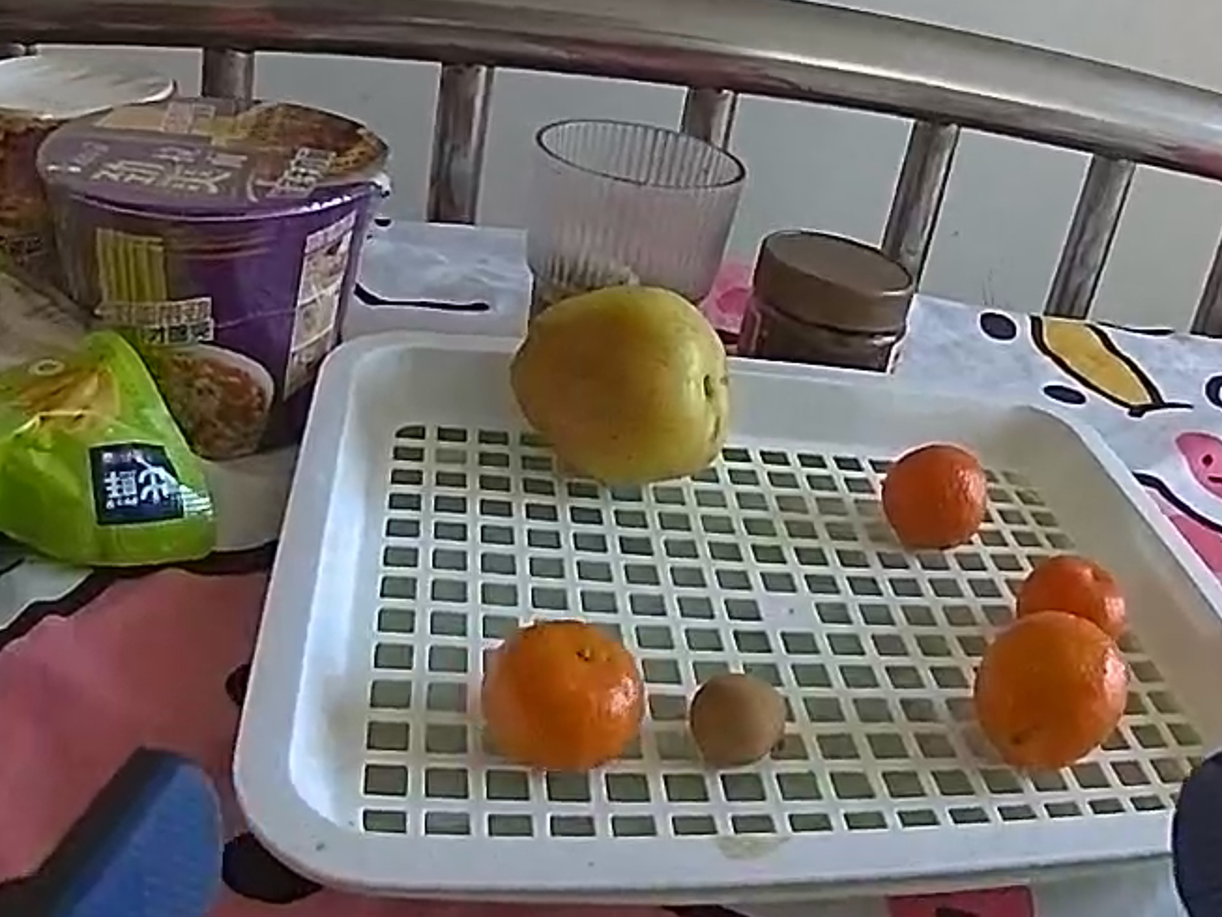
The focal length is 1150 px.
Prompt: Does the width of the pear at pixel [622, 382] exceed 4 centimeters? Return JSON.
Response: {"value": true}

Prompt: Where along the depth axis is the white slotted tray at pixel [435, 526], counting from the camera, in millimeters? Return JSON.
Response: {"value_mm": 374}

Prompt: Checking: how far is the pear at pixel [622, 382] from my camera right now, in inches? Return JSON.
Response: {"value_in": 14.9}

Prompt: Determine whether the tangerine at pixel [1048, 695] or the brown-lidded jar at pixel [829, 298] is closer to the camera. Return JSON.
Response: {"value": "tangerine"}

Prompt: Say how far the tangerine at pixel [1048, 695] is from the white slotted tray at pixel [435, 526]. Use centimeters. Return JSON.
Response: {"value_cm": 20.1}

